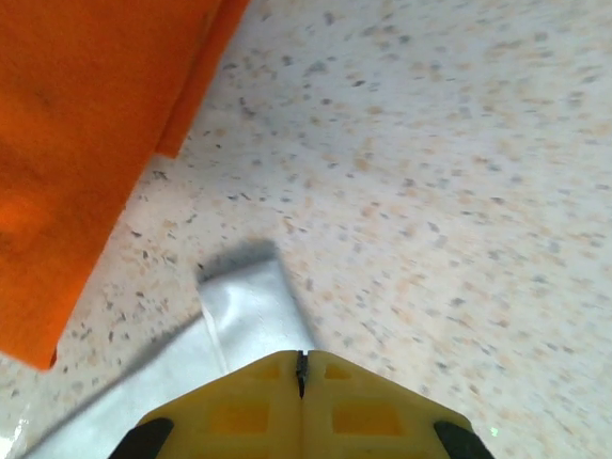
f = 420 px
> distance from camera to the point at column 83, row 20 (cm)?
roughly 9.2 cm
> Can you tell how far the point at column 265, row 352 is from the camera (cm)?
roughly 13.8 cm
> What is the distance between the camera and the point at column 442, row 253 (cm)?
roughly 15.1 cm
> What is the distance between the camera and the white t-shirt at column 249, row 309 (cm)?
roughly 13.5 cm
> Which is further off, the point at column 481, row 9 or the point at column 62, row 201?
the point at column 481, row 9
> Give me the range from the camera to the point at column 127, row 117. Measure in cm.
roughly 9.7 cm
> Tell me the distance from the camera to the point at column 316, row 425. Measure in cm.
roughly 6.1 cm
> Judging from the image, how far is the white t-shirt at column 249, row 309 from the point at column 481, row 9 (cm)?
roughly 12.7 cm
